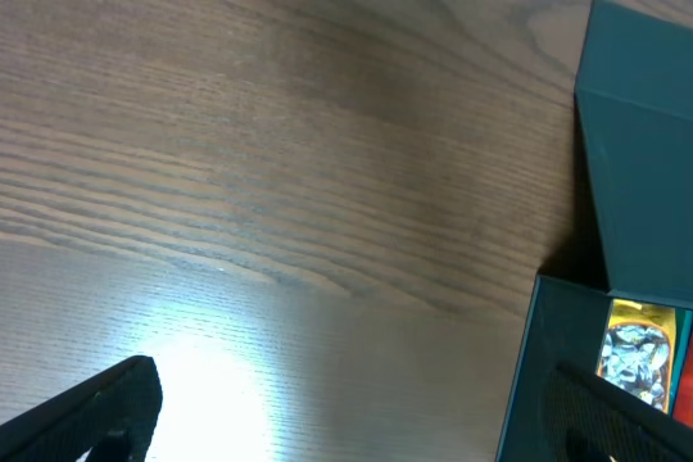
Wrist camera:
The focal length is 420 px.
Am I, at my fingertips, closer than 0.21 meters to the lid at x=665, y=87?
nope
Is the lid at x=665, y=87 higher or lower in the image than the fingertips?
higher
